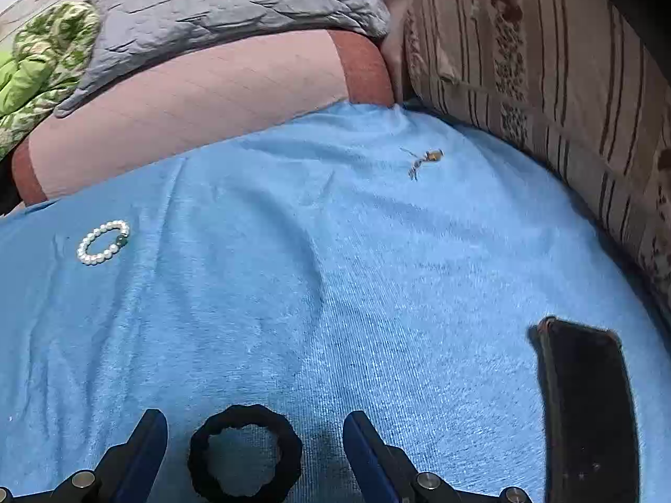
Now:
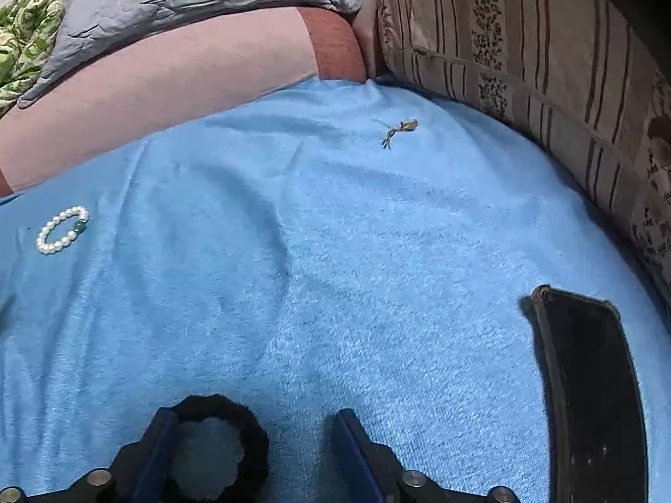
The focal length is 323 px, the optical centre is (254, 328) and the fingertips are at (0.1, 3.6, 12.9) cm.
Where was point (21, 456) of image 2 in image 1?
[64, 454]
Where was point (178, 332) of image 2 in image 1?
[220, 348]
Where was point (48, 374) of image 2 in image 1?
[94, 379]
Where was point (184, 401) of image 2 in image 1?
[227, 410]
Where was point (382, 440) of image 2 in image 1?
[397, 446]
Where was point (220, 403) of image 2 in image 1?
[260, 412]
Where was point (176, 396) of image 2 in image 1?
[220, 405]
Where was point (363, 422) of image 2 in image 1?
[384, 431]
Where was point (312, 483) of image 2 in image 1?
[337, 484]
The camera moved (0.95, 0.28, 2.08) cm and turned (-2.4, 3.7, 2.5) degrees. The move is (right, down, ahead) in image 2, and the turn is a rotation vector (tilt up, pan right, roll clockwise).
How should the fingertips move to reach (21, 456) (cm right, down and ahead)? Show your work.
Match in image 1: (64, 454)
Lens distortion: too large to triangulate
Estimated depth: about 14.3 cm
Right of the camera: about -13.7 cm
Down from the camera: about 7.5 cm
From the fingertips = (right, down, depth) - fingertips = (-13.7, 7.5, 14.3) - (0.1, 3.6, 12.9) = (-13.8, 3.9, 1.4) cm
Would the fingertips close on that exact spot? no
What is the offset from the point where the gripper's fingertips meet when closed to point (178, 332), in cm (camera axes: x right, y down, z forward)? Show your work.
Match in image 1: (220, 348)
Lens distortion: too large to triangulate
Estimated depth: about 17.4 cm
Right of the camera = (x - centre x) * depth / focal length = (178 - 254) * 17.4 / 323 = -4.1 cm
Down from the camera = (y - centre y) * depth / focal length = (332 - 328) * 17.4 / 323 = 0.2 cm
From the fingertips = (right, down, depth) - fingertips = (-4.1, 0.2, 17.4) - (0.1, 3.6, 12.9) = (-4.2, -3.4, 4.5) cm
Would the fingertips close on that exact spot? no
